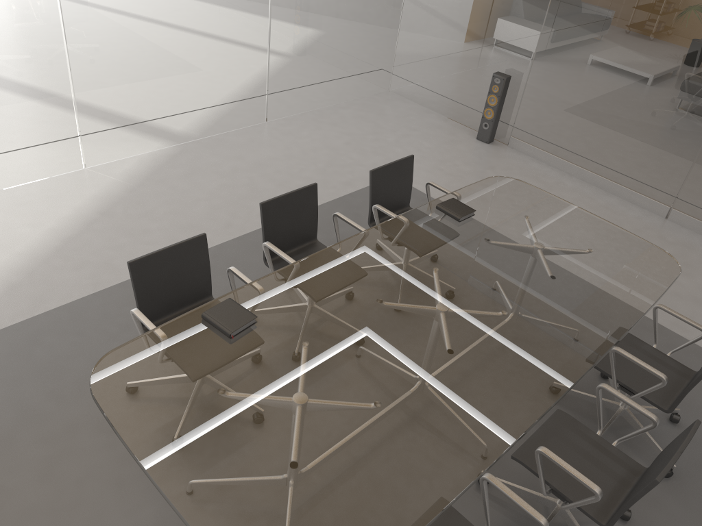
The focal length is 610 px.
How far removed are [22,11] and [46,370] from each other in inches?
98.3

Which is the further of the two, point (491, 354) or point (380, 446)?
point (491, 354)

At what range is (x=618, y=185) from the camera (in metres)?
5.67

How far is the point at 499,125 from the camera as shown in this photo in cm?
638

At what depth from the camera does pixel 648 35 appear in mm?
5055

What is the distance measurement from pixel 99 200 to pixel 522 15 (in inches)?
164

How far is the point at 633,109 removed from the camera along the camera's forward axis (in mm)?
5351

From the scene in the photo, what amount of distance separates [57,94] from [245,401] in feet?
11.0

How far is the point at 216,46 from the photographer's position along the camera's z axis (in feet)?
17.4

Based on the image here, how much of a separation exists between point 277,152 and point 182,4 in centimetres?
146

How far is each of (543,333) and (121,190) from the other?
3.46 metres

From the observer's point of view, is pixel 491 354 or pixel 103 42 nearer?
pixel 491 354

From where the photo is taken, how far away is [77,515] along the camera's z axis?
8.59ft

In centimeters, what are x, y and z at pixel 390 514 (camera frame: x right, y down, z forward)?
(13, 83, 200)

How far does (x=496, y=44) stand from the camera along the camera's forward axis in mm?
6073

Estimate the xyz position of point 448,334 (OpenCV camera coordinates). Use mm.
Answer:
(443, 325, 2760)

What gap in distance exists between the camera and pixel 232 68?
553 centimetres

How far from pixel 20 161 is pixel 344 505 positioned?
390 cm

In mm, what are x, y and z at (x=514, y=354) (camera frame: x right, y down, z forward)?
(727, 407, 2704)

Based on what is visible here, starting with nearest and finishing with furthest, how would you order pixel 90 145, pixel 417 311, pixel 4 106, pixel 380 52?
pixel 417 311
pixel 4 106
pixel 90 145
pixel 380 52

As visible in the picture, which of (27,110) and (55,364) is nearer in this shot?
(55,364)

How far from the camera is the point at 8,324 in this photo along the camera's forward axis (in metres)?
3.49

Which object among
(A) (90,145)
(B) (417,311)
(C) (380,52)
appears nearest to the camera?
(B) (417,311)
